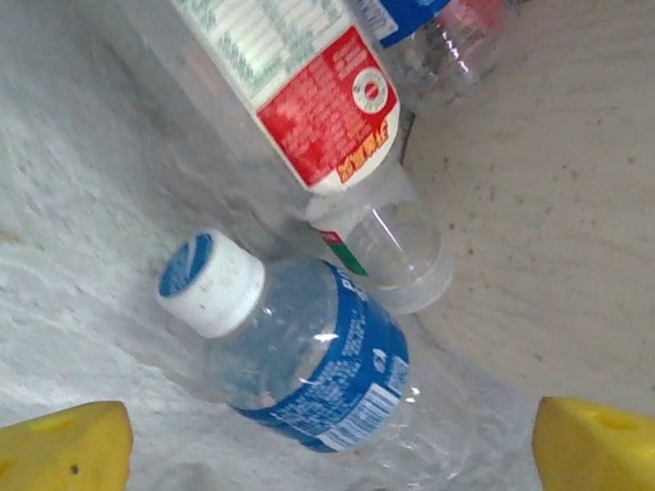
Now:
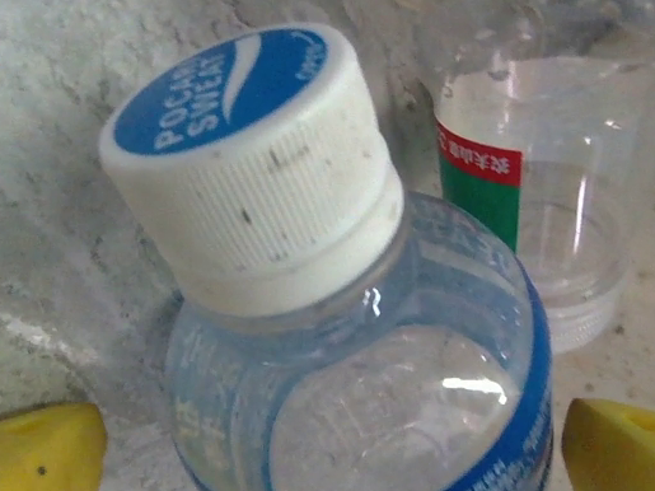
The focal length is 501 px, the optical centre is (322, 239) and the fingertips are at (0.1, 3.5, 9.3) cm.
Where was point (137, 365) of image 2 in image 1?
[203, 373]
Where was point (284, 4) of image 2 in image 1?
[214, 195]
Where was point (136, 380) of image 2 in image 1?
[205, 381]
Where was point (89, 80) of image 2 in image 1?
[144, 263]
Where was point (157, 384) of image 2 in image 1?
[215, 380]
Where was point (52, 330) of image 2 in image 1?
[161, 366]
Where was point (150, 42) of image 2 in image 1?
[161, 238]
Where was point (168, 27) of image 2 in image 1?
[167, 229]
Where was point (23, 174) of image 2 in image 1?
[131, 307]
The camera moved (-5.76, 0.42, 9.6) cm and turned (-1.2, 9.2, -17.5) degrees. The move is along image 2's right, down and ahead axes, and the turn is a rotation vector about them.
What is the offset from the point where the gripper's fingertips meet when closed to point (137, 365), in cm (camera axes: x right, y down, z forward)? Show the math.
In image 1: (203, 373)
Lens distortion: small
Corrected for the turn = (203, 373) rotated by (1.2, -9.2, 17.5) degrees = (80, 313)
Parallax in x = 80 - 137 = -57 px
Pixels from centre = 80 - 322 = -242 px
Depth = (focal length * move right - pixels from centre * move ahead) / parallax = (501 * (-5.76) - (-242) * 9.6) / (-57) = (-2885.76 - (-2323.2)) / (-57) = -562.56 / (-57) = 9.9 cm
Right of the camera = (x - centre x) * depth / focal length = (137 - 322) * 9.9 / 501 = -3.7 cm
Down from the camera = (y - centre y) * depth / focal length = (365 - 239) * 9.9 / 501 = 2.5 cm
From the fingertips = (right, down, depth) - fingertips = (-3.7, 2.5, 9.9) - (0.1, 3.5, 9.3) = (-3.8, -1.0, 0.6) cm
Would the fingertips close on that exact spot? maybe
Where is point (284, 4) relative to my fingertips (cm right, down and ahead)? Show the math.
In image 1: (214, 195)
Lens distortion: small
Corrected for the turn = (214, 195) rotated by (1.2, -9.2, 17.5) degrees = (148, 138)
Parallax in x = 148 - 284 = -136 px
Pixels from centre = 148 - 322 = -174 px
Depth = (focal length * move right - pixels from centre * move ahead) / parallax = (501 * (-5.76) - (-174) * 9.6) / (-136) = (-2885.76 - (-1670.4)) / (-136) = -1215.36 / (-136) = 8.9 cm
Right of the camera = (x - centre x) * depth / focal length = (284 - 322) * 8.9 / 501 = -0.7 cm
Down from the camera = (y - centre y) * depth / focal length = (4 - 239) * 8.9 / 501 = -4.2 cm
From the fingertips = (right, down, depth) - fingertips = (-0.7, -4.2, 8.9) - (0.1, 3.5, 9.3) = (-0.8, -7.7, -0.4) cm
Would the fingertips close on that exact spot? no
